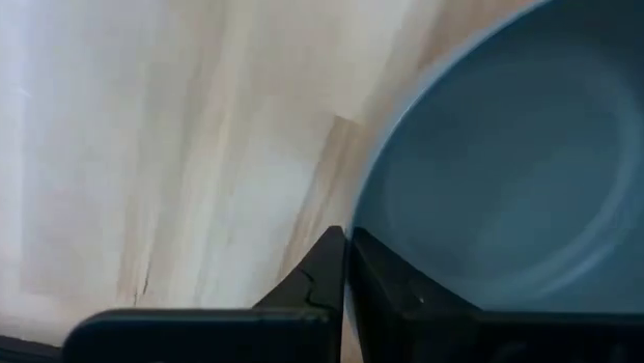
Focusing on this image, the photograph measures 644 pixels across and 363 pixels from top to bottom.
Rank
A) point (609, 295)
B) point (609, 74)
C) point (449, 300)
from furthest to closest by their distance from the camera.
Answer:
point (609, 295), point (609, 74), point (449, 300)

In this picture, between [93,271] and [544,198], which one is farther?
[93,271]

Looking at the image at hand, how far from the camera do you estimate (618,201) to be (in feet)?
0.442

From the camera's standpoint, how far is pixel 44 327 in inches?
7.44

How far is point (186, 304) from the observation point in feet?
0.612

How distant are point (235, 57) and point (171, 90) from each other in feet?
0.104

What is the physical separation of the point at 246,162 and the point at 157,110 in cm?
4.4

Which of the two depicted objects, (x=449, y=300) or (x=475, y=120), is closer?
(x=449, y=300)

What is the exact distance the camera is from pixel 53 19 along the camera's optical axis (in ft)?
0.433

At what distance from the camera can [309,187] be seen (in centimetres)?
16.2

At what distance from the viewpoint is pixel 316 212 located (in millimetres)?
167

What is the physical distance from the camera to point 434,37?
0.455 feet

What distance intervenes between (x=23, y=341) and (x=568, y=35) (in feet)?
0.974

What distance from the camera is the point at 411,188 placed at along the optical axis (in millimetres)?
123

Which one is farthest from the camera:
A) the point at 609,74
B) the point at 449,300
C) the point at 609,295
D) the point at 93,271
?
the point at 93,271

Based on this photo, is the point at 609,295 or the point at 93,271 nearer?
the point at 609,295

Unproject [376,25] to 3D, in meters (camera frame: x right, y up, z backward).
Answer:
(0.022, 0.063, -0.136)

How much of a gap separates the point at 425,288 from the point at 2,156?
19.1 centimetres

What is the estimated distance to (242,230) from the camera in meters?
0.170

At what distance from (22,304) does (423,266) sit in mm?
216

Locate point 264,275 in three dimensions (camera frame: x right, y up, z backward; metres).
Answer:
(-0.031, -0.051, -0.180)

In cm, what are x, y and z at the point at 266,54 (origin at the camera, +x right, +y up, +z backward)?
(-2.3, 5.3, -13.9)

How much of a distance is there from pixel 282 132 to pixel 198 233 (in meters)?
0.069
